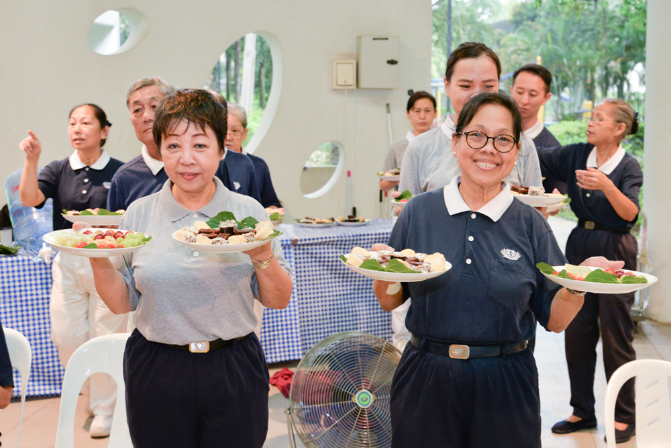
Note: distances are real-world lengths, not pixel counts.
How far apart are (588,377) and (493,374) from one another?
197 cm

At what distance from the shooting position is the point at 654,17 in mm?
5148

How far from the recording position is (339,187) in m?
5.90

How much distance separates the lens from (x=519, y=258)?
1564mm

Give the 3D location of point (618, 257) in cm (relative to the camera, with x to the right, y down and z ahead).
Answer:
(153, 18, 318)

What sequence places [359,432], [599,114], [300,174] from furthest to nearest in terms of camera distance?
[300,174]
[599,114]
[359,432]

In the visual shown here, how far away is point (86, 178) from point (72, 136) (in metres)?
0.24

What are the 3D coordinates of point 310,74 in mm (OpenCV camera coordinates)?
(-243, -1439, 5684)

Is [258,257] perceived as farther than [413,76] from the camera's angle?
No

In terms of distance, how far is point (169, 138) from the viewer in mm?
1558

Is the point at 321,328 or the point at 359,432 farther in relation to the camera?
the point at 321,328

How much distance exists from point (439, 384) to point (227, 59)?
1394cm

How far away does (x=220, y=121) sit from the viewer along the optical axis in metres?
1.62

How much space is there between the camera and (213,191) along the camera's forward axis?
170 centimetres

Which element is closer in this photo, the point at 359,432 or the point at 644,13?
the point at 359,432

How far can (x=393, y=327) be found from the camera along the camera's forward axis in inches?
157

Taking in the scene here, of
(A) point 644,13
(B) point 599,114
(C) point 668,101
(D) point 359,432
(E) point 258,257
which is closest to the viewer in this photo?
(E) point 258,257

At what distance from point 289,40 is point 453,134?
14.1 ft

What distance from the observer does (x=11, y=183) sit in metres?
4.00

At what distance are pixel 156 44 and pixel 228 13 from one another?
2.35ft

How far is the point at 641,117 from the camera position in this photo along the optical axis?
44.6ft

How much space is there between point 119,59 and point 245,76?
21.2 ft

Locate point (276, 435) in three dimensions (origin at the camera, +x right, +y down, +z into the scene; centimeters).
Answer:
(-32, 113, 314)
